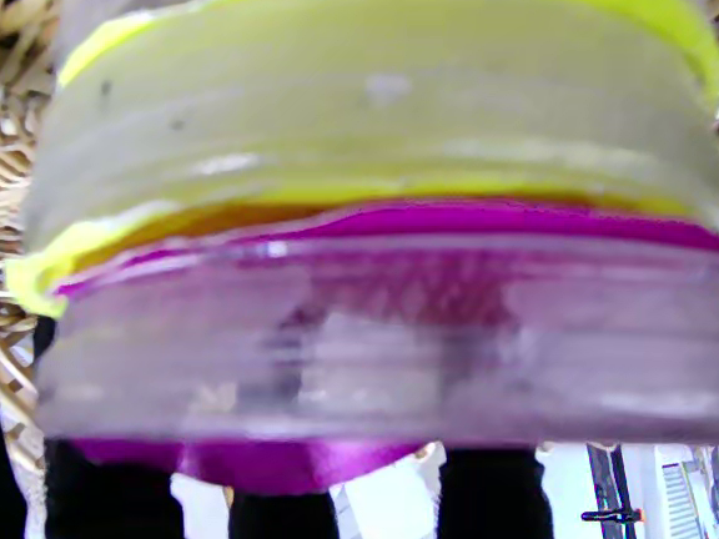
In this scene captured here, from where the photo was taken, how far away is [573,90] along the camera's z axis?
0.250ft

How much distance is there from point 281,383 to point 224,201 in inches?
0.81

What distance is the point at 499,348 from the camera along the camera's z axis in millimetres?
63

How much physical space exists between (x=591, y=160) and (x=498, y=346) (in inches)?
0.97

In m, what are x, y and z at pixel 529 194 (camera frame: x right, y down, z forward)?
(0.017, -0.008, 0.072)

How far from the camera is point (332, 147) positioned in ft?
0.230

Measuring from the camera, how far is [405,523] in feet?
2.846

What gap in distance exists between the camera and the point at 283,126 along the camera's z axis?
71 millimetres

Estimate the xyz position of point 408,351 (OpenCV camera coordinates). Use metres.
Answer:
(0.004, 0.007, 0.063)

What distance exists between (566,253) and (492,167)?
0.037 feet

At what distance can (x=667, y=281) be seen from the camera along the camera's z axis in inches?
2.71

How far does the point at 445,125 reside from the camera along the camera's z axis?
0.071 meters

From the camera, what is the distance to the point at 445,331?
0.208 feet

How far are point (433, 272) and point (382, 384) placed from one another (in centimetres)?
1.1

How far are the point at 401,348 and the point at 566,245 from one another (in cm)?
1.9

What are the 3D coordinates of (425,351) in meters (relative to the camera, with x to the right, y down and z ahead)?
(0.006, 0.007, 0.063)

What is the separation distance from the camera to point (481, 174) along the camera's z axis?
70mm
